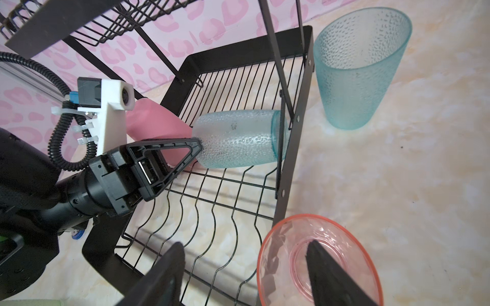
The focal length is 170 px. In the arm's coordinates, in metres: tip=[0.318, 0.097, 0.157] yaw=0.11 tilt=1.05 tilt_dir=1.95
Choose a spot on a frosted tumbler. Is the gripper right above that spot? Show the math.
Frosted tumbler: at (359, 46)
Where the gripper would land: (293, 255)
Offset right in the picture ≈ 0.125 m
Offset up in the picture ≈ 0.200 m
Picture right, in the arm's axes = (cos(yaw), sin(yaw)) = (cos(0.11), sin(0.11)) = (0.994, 0.110)
Picture up, in the arm's axes = (-sin(yaw), cos(yaw)) = (-0.110, 0.994)
Move = offset right × picture right + offset up × picture up = 0.125 × (0.994, 0.110) + 0.200 × (-0.110, 0.994) = (0.102, 0.213) m
Target = tip + move = (0.318, 0.097) + (0.102, 0.213) = (0.420, 0.310) m
Length of the move = √(0.102² + 0.213²) = 0.236 m
Lined up (within 0.02 m)? 0.236 ≥ 0.02, so no
